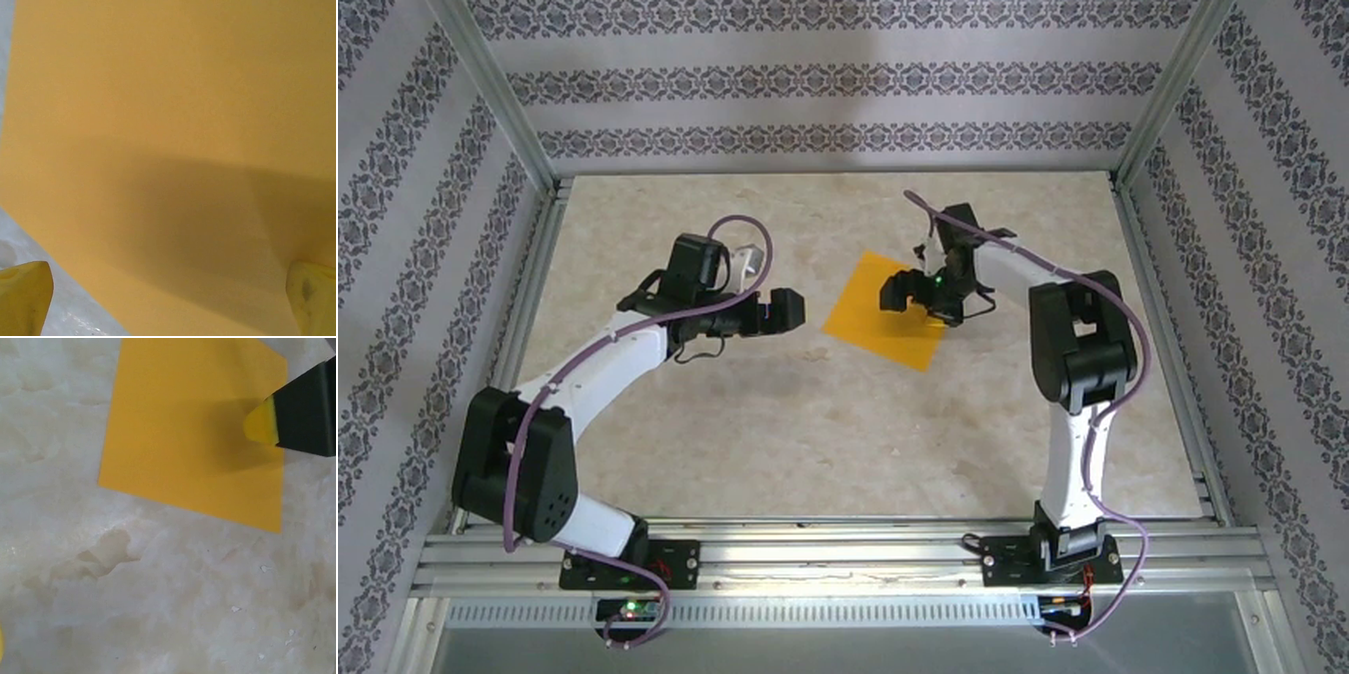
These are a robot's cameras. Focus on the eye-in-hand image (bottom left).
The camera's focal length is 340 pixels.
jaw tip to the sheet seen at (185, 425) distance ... 21.7 cm
